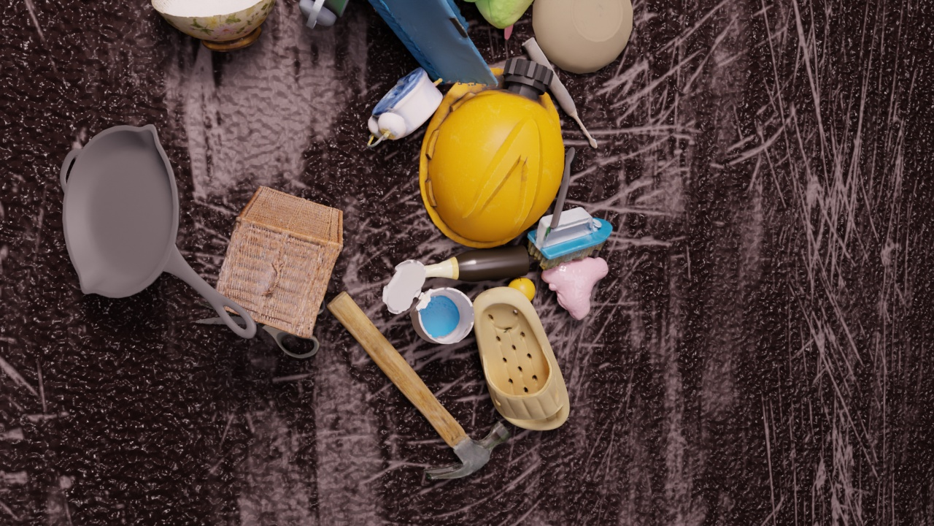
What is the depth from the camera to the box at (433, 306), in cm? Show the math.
Opposite edges: (382, 300), (471, 300)
True size across the line of sight ≈ 11.7 cm
Size in pixels = 471 - 382 = 89 px
Focal length ≈ 670 px
Distance = focal length * true size / size in pixels = 670 * 11.7 / 89 = 88.1 cm
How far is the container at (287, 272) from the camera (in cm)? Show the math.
Opposite edges: (302, 197), (260, 324)
True size across the line of sight ≈ 15.8 cm
Size in pixels = sqrt((302 - 260)^2 + (324 - 197)^2) = 134 px
Distance = focal length * true size / size in pixels = 670 * 15.8 / 134 = 79.0 cm
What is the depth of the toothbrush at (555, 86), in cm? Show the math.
Opposite edges: (527, 39), (595, 148)
True size across the line of sight ≈ 18.4 cm
Size in pixels = sqrt((595 - 527)^2 + (148 - 39)^2) = 128 px
Distance = focal length * true size / size in pixels = 670 * 18.4 / 128 = 96.3 cm
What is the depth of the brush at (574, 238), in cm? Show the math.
Opposite edges: (527, 249), (609, 222)
True size across the line of sight ≈ 12.3 cm
Size in pixels = sqrt((609 - 527)^2 + (249 - 222)^2) = 86 px
Distance = focal length * true size / size in pixels = 670 * 12.3 / 86 = 95.8 cm
